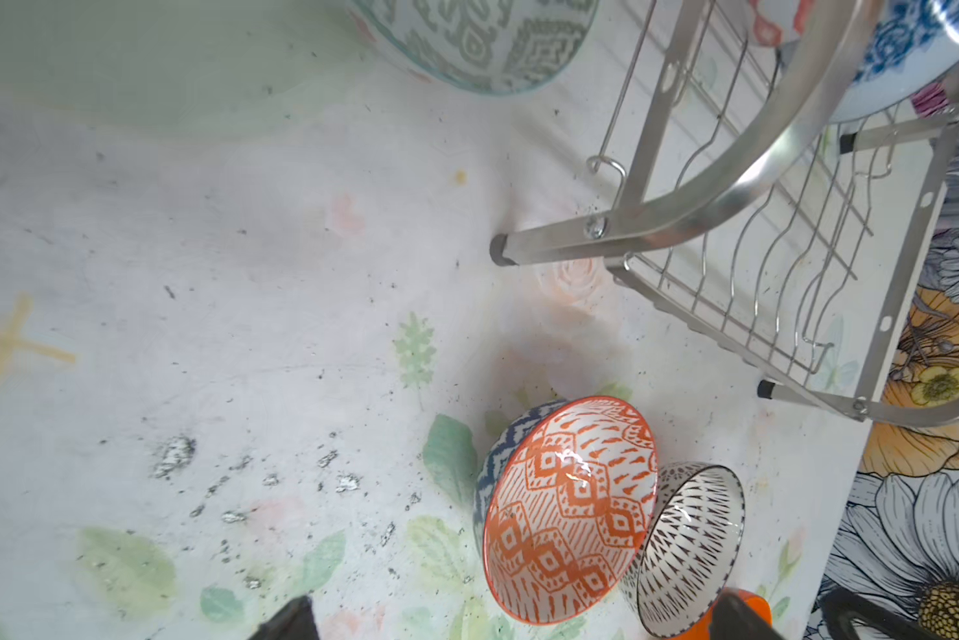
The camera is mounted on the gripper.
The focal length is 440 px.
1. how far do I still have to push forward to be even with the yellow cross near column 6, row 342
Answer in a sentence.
Along where the gripper points, the separation between its tips and the yellow cross near column 6, row 342 is 7.4 centimetres.
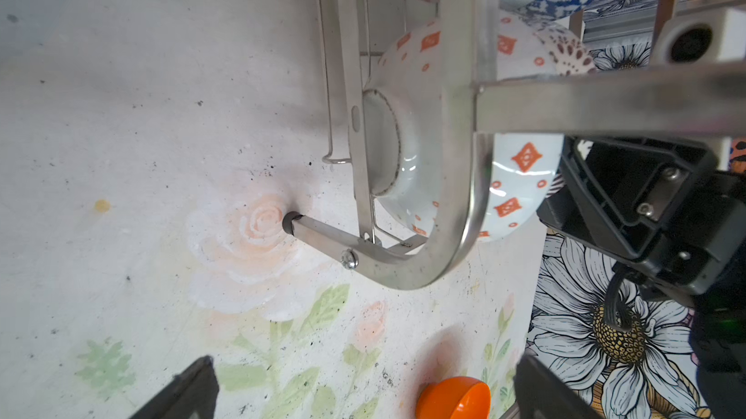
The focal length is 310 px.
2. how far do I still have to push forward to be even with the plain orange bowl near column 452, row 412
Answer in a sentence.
Along where the gripper points, the separation between its tips and the plain orange bowl near column 452, row 412 is 13.4 centimetres.
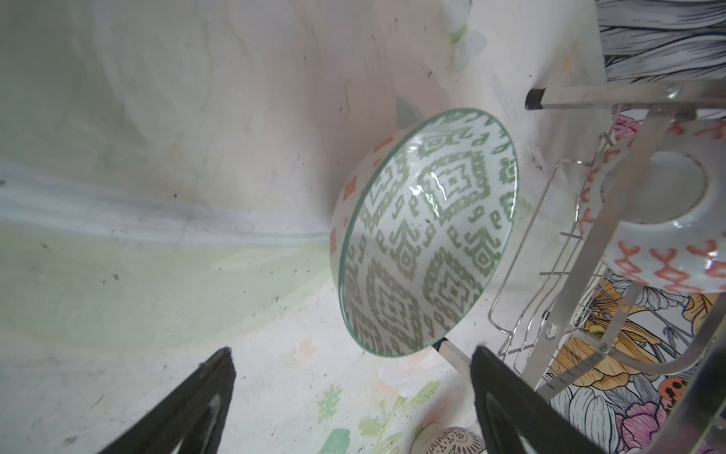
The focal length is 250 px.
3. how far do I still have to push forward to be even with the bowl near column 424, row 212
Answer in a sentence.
Along where the gripper points, the separation between its tips and the bowl near column 424, row 212 is 9.9 centimetres.
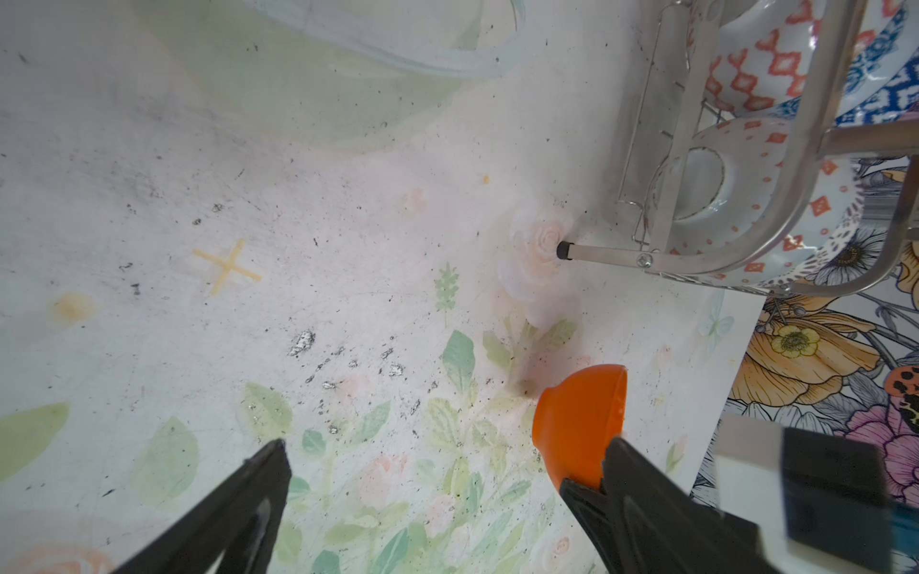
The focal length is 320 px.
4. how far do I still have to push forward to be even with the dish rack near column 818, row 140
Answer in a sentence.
Along where the gripper points, the separation between its tips and the dish rack near column 818, row 140 is 10.7 centimetres.
